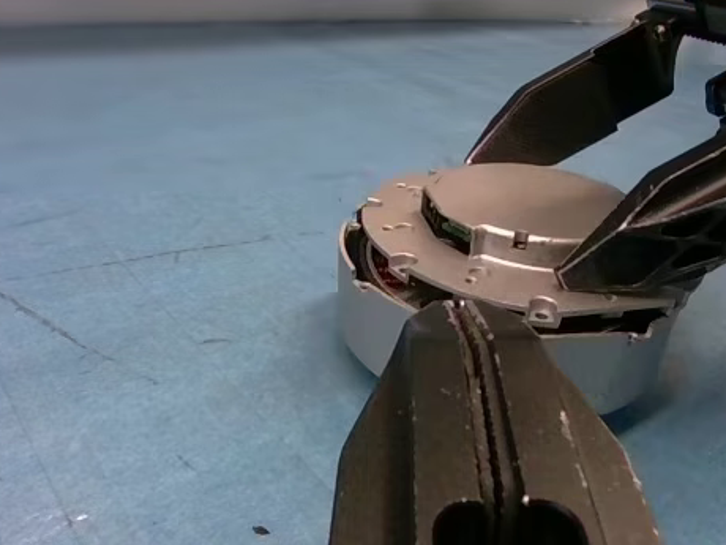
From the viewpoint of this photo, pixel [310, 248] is 0.226 meters away.
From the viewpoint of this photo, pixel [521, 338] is 0.080 meters away.
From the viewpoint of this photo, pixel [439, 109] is 0.387 meters away.
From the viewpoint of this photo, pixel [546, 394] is 0.071 meters away.
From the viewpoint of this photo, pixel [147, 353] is 0.171 meters away.
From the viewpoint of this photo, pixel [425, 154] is 0.315 meters away.
